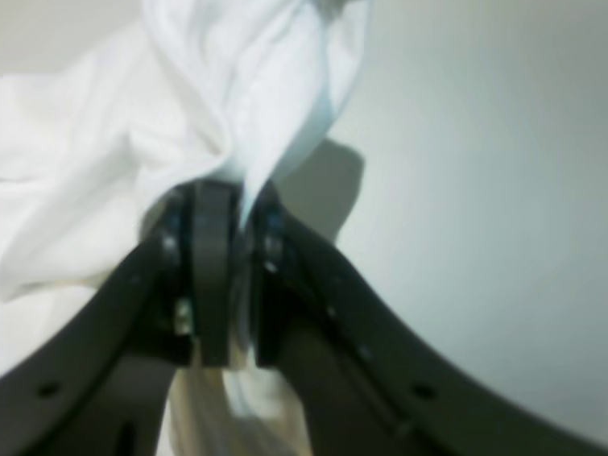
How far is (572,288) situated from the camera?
20.9 centimetres

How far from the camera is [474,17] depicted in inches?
8.91

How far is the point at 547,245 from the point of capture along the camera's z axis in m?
0.211

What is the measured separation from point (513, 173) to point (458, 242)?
41 mm

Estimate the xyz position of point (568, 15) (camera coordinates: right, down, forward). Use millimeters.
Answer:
(125, -101, 224)

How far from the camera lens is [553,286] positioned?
0.209m

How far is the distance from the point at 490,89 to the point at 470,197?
0.174ft

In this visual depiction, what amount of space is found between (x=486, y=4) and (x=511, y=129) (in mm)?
64

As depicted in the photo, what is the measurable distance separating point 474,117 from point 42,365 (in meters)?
0.212

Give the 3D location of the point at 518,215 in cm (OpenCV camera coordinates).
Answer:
(9.7, -0.6, 21.4)

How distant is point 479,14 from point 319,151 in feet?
0.336

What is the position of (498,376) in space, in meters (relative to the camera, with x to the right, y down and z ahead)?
(0.086, 0.067, 0.206)

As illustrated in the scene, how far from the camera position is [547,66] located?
22.2cm

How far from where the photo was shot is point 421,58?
0.741 ft

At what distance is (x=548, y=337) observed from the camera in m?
0.209

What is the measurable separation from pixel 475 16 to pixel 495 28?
0.037 ft

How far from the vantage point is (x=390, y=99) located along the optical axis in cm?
22.5

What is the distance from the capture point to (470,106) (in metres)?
0.221
